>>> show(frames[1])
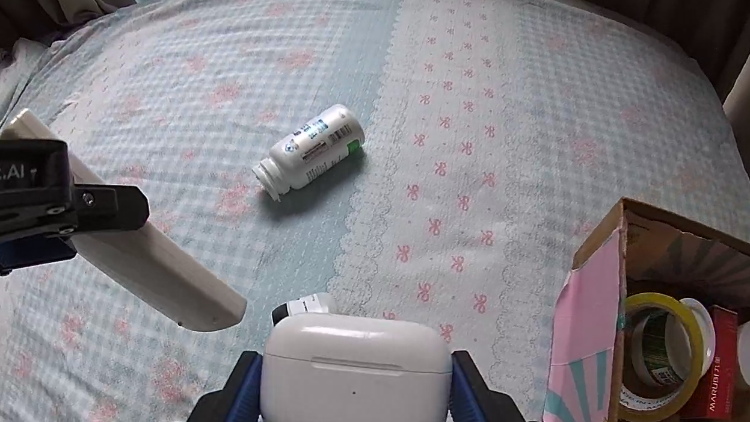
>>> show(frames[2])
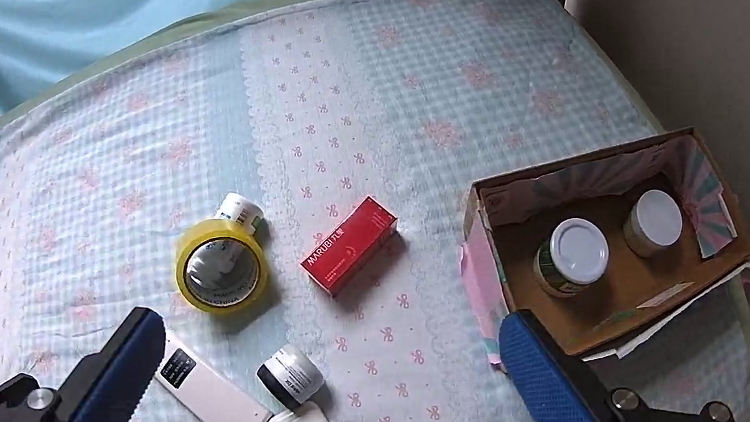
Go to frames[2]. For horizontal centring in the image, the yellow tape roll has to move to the right.
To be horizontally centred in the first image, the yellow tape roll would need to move left.
